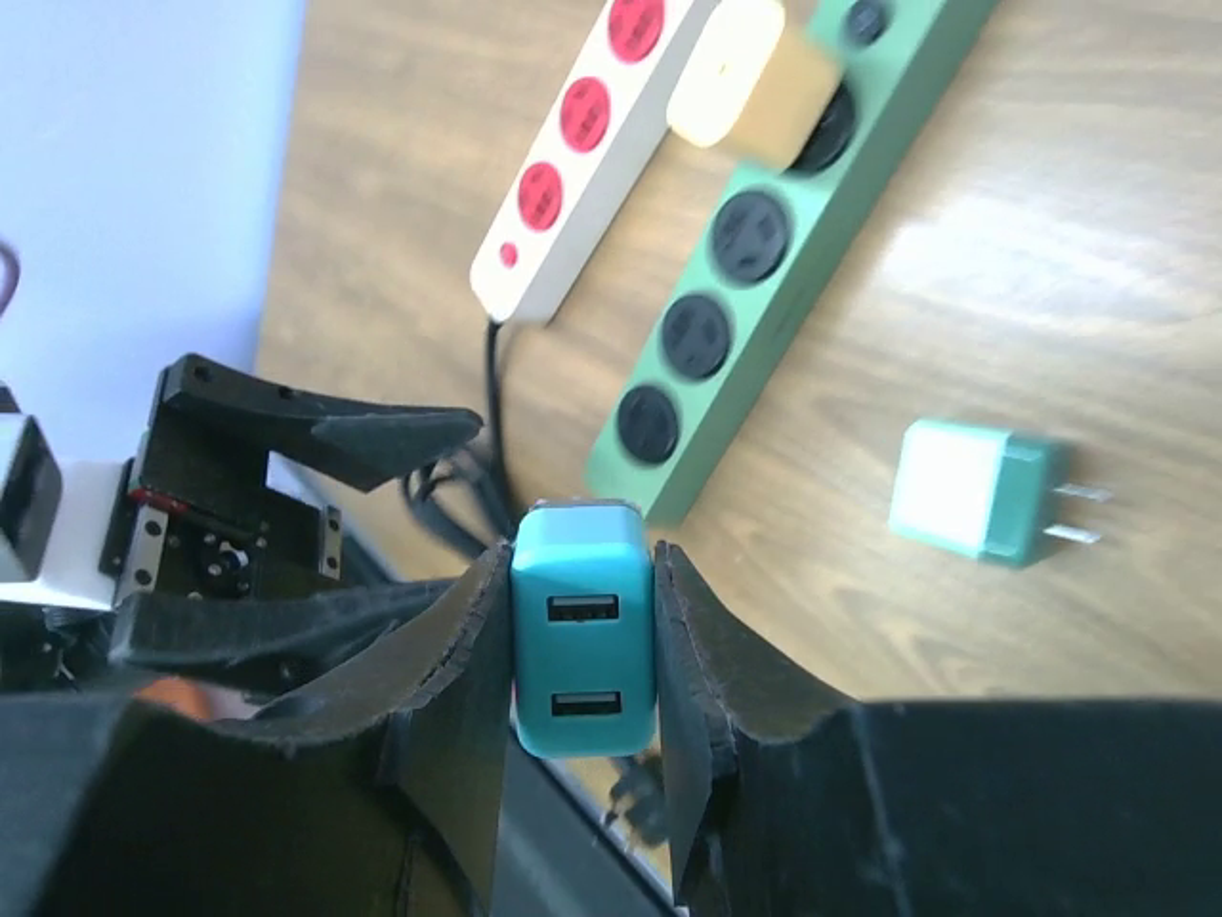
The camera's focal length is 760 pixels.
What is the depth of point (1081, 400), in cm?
23.6
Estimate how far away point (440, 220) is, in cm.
48.7
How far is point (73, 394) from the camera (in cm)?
69.6
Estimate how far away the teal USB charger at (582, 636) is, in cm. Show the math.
Physical size ≈ 4.6 cm
Opposite edges: (580, 502), (585, 754)
Apparent size = √((585 − 580)² + (754 − 502)²) = 252 px
Depth = focal length × physical size / apparent size = 760 × 4.6 / 252 = 13.9 cm
